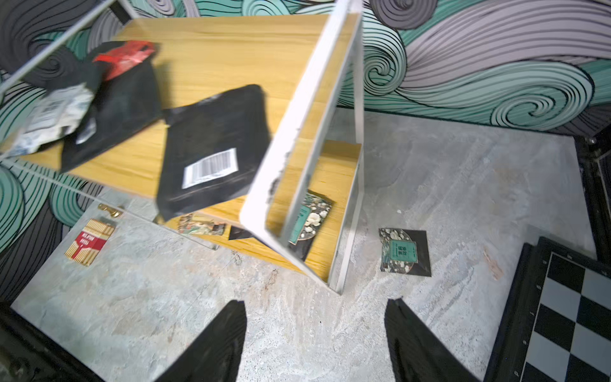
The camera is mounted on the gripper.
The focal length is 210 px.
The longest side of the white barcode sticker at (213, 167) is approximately 1.4 in.
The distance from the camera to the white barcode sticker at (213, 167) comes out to 5.2 in.
